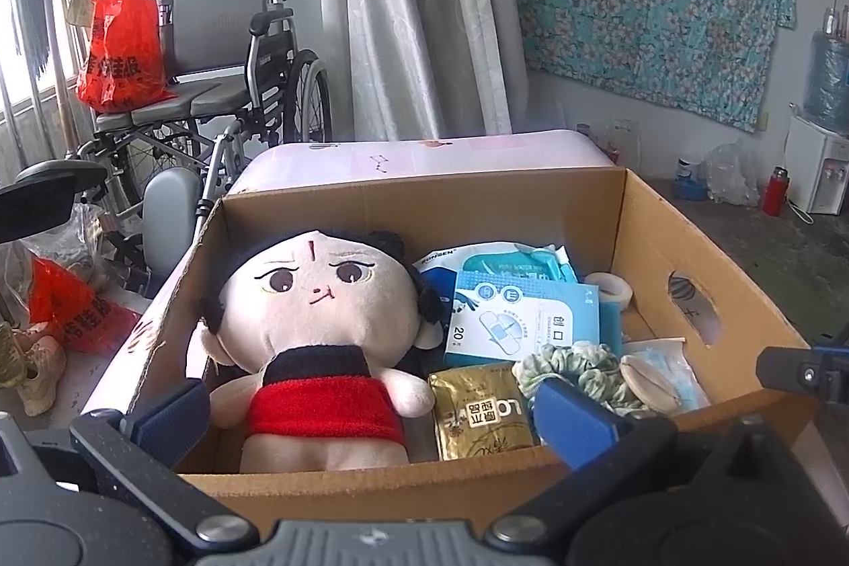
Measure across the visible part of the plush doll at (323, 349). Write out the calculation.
Real span ≈ 18.4 cm
Edges: (209, 355), (437, 345)
Span in the image = √((437 − 209)² + (355 − 345)²) = 228 px
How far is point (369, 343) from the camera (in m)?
0.348
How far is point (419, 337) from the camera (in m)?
0.388
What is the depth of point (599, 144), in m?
1.902
